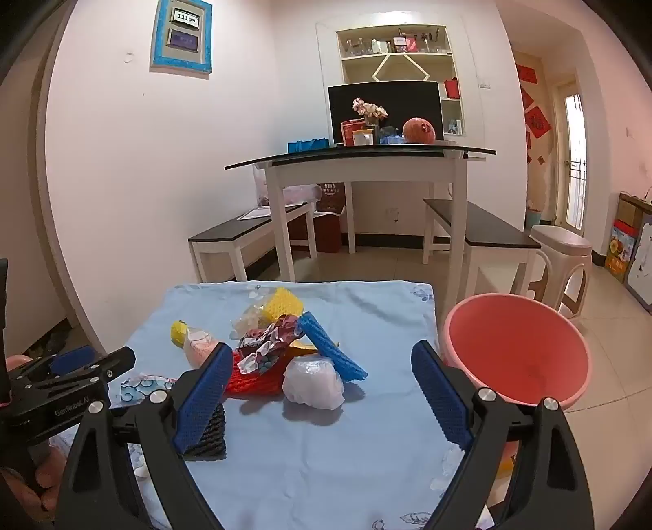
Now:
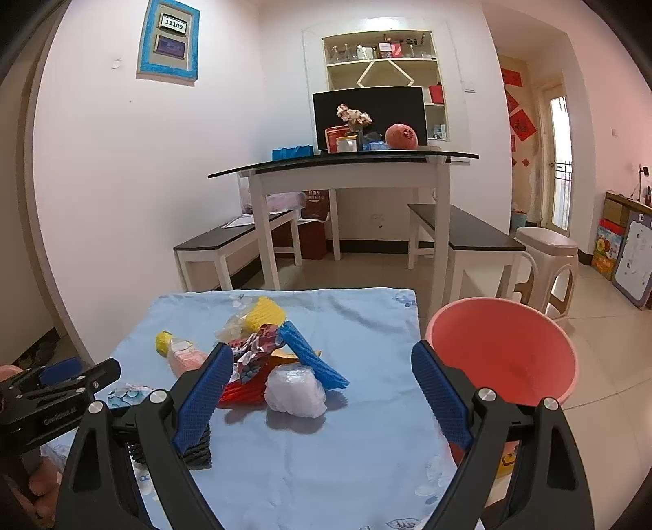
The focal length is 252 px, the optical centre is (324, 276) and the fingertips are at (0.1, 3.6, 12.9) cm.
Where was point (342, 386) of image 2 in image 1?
[360, 378]
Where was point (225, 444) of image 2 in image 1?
[240, 435]
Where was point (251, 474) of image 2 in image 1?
[266, 466]
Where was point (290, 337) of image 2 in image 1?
[310, 328]
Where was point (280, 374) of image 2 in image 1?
[300, 364]
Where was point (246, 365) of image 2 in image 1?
[265, 356]
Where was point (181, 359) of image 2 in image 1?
[198, 348]
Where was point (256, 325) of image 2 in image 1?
[274, 315]
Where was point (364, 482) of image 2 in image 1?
[379, 475]
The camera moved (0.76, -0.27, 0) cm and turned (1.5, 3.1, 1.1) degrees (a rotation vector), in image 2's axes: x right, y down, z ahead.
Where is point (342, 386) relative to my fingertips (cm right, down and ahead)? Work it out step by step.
Match in image 1: (360, 378)
Lens distortion: small
Without the rotation = (360, 378) rotated by (-1.5, -3.1, -1.1) degrees = (349, 384)
Shift in x = 349 - 342 = 7 px, too small to triangulate
Depth by eye: about 24.3 cm
Right of the camera: about 1.9 cm
Down from the camera: about 11.4 cm
From the fingertips = (right, down, depth) - fingertips = (1.9, 11.4, 24.3) - (0.1, 3.6, 12.9) = (1.8, 7.8, 11.4) cm
Would closing now pinch that exact spot? no
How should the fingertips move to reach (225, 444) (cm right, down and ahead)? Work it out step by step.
Match in image 1: (240, 435)
Lens distortion: too large to triangulate
Depth by eye: about 19.9 cm
Right of the camera: about -10.0 cm
Down from the camera: about 17.1 cm
From the fingertips = (right, down, depth) - fingertips = (-10.0, 17.1, 19.9) - (0.1, 3.6, 12.9) = (-10.1, 13.5, 7.0) cm
Would closing now pinch that exact spot? no
